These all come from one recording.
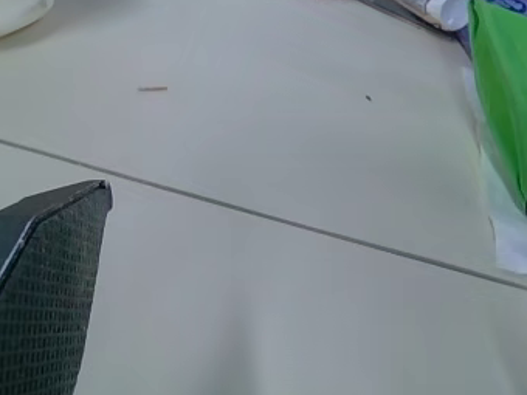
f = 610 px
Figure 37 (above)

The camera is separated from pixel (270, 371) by 175 mm.
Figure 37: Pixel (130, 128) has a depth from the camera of 259 mm.
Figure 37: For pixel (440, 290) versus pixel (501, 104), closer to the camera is pixel (440, 290).
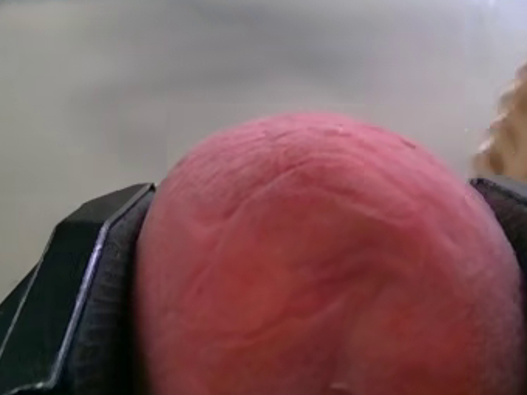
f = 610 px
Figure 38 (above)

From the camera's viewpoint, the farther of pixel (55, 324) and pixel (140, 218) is pixel (140, 218).
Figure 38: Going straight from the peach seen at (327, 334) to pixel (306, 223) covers 12 mm.
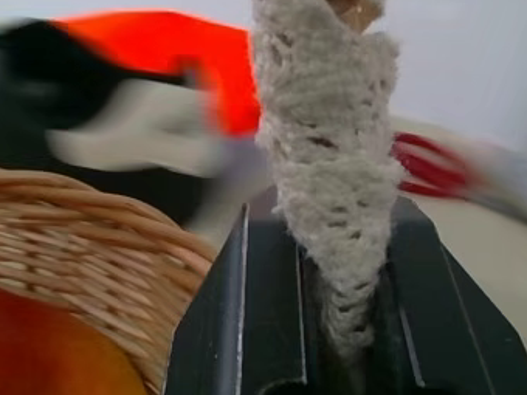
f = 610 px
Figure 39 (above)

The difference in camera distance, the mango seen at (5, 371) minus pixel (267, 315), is 127 mm.
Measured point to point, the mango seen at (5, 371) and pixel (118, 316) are 46 mm apart.
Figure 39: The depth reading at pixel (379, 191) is 65 mm.
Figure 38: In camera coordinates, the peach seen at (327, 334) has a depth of 65 mm.
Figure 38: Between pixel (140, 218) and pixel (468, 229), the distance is 42 mm.
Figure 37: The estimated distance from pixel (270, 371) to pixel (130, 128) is 129 mm.
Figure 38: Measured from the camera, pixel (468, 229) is 70 mm away.
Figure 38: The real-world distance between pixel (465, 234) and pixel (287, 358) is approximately 24 mm.
